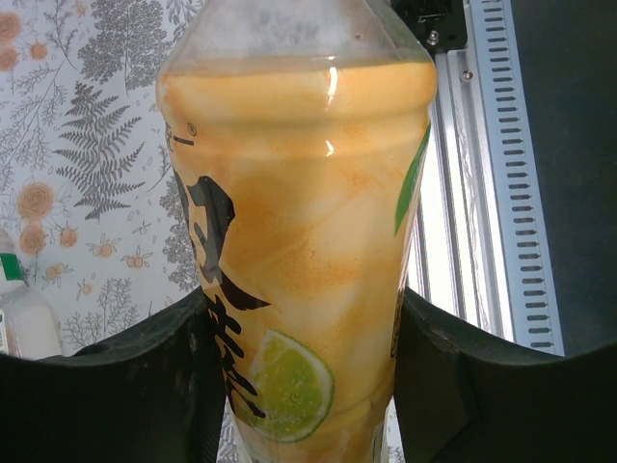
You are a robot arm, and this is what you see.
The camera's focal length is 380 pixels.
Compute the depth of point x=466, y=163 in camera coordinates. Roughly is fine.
36 cm
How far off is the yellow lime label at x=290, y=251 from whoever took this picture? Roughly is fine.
7 cm
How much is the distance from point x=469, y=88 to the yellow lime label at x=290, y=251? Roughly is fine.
38 cm
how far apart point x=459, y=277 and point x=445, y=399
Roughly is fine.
29 cm
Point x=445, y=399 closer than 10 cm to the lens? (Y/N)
Y
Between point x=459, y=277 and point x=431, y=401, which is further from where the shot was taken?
point x=459, y=277
